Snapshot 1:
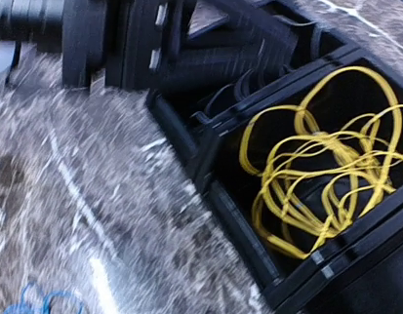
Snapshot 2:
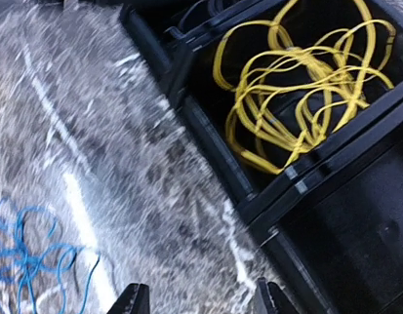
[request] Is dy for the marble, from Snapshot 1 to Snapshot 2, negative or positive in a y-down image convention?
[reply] negative
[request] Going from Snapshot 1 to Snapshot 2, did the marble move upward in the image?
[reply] yes
